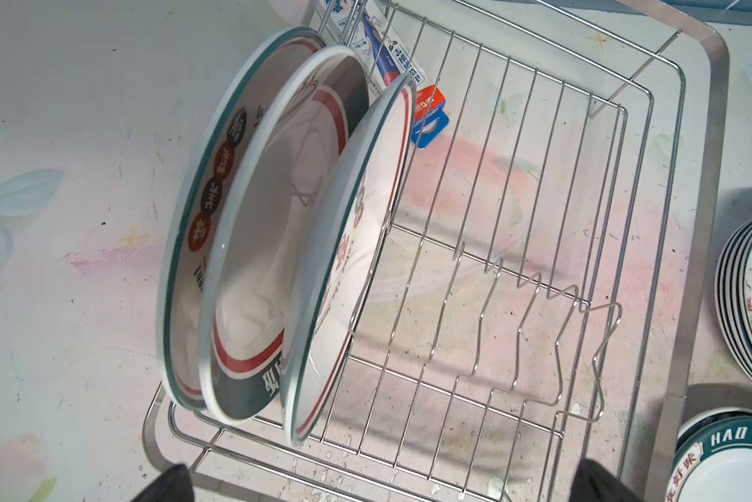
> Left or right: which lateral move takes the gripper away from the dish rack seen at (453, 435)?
left
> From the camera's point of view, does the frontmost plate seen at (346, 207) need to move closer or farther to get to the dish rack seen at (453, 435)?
farther
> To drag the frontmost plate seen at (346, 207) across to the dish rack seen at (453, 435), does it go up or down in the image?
down
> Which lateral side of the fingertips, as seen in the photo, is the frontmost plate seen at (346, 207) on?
left
